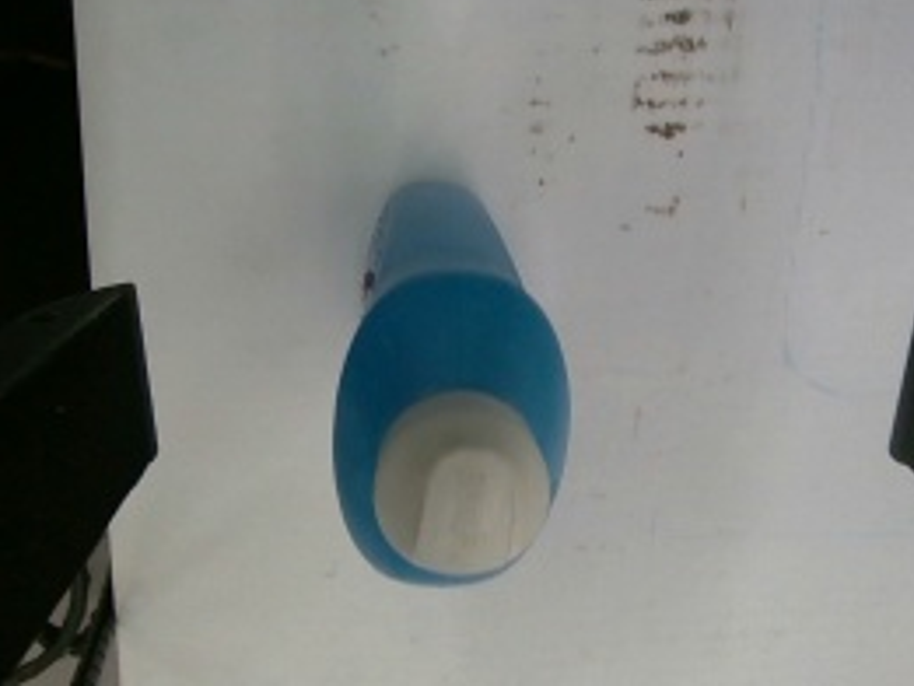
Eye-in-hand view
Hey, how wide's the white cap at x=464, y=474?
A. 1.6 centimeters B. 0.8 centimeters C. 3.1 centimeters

C

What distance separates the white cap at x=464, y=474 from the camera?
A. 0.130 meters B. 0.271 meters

A

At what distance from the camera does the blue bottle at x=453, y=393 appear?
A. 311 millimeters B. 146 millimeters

B

